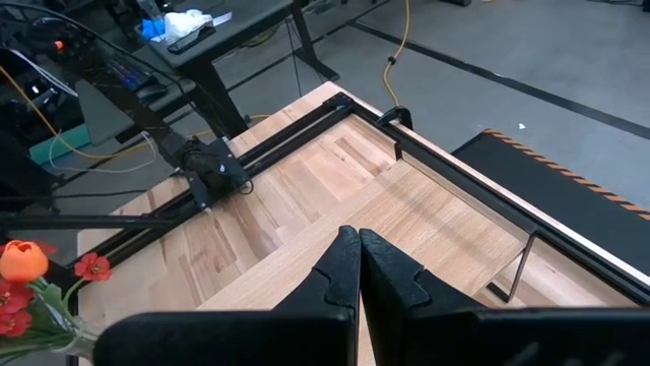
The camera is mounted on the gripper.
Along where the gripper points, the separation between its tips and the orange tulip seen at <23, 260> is 17 centimeters.
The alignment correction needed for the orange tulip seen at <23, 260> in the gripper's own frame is 31 centimeters to the left and 12 centimeters down.
